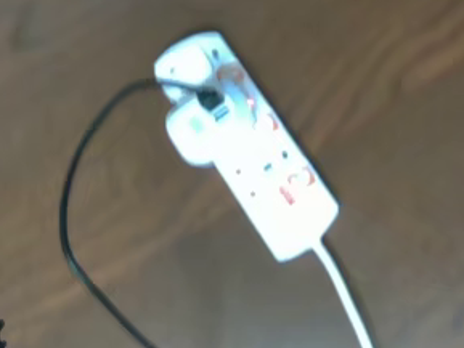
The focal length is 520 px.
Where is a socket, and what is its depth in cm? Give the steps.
Pixel: (232, 137)
Edge pixels: (169, 49), (309, 247)
Span in pixels = sqrt((309 - 169)^2 + (247 - 49)^2) = 242 px
Actual span: about 20.7 cm
Depth = focal length * actual span / span in pixels = 520 * 20.7 / 242 = 44.5 cm
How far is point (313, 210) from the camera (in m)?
0.42
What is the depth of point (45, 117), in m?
0.50
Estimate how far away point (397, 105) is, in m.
0.44
